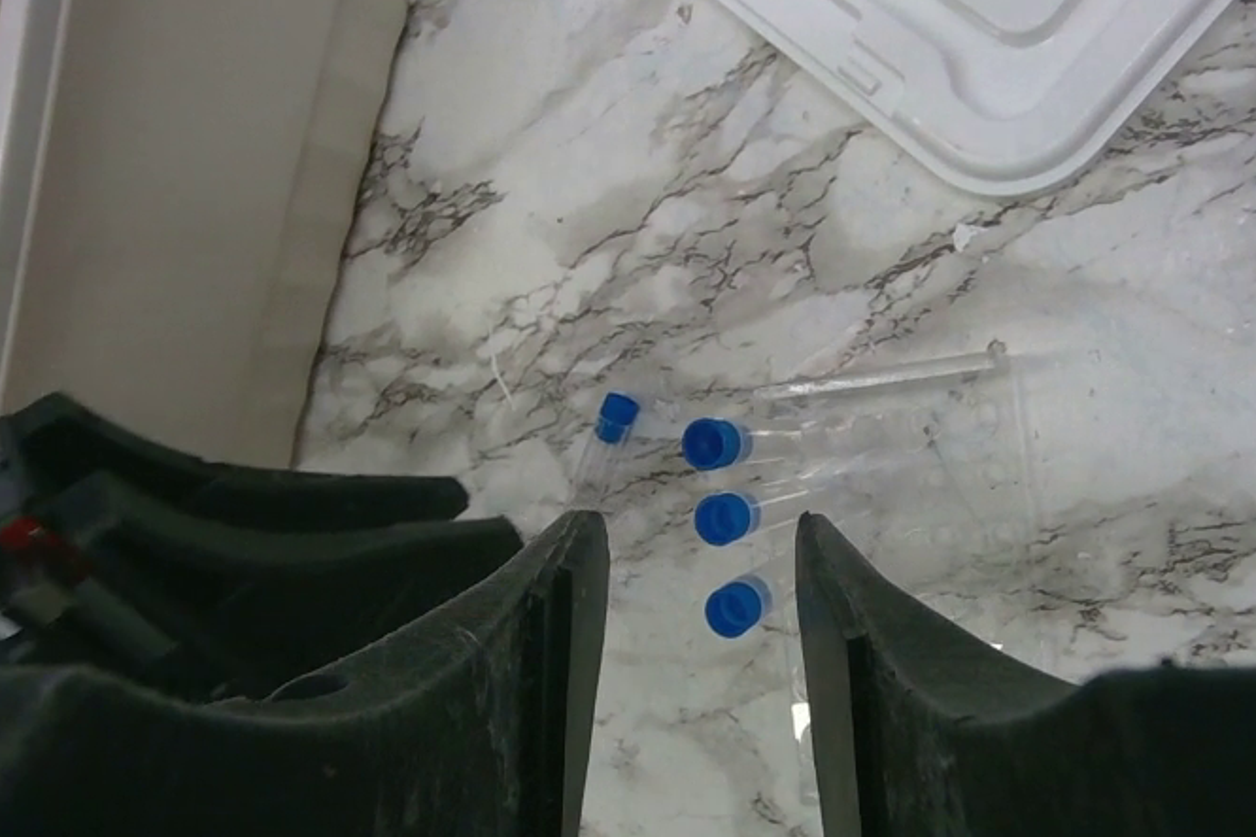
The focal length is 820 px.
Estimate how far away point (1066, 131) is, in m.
0.232
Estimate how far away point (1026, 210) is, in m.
0.251
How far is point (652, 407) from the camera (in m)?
0.312
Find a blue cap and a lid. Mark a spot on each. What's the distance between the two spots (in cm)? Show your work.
Blue cap: at (726, 511), depth ≈ 20.4 cm
Lid: at (998, 63), depth ≈ 24.0 cm
Gap across the image ≈ 15.1 cm
Depth gap = 24.0 - 20.4 = 3.6 cm
Straight-line distance = √(gap across the image² + depth gap²) = √(15.1² + 3.6²) = 15.5 cm
